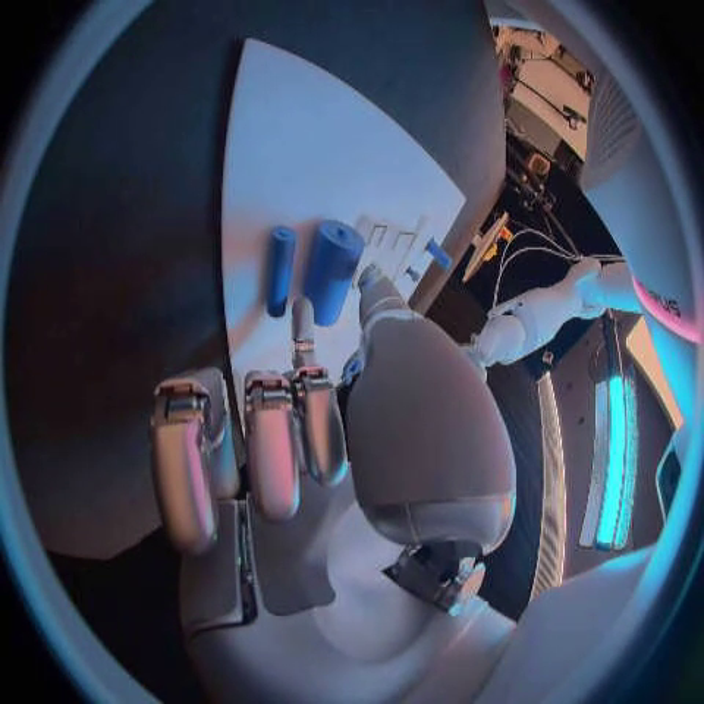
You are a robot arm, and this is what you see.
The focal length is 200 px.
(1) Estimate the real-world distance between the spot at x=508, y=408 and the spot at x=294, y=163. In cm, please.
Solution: 219.8
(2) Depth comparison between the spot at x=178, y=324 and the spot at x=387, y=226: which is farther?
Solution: spot at x=387, y=226
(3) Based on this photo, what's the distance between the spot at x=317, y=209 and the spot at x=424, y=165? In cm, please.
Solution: 12.6
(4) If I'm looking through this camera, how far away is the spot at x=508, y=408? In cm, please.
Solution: 151.5
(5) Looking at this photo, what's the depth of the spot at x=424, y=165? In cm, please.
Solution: 15.5
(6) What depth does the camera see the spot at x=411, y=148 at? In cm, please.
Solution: 13.0
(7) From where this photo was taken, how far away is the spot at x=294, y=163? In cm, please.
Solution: 8.6
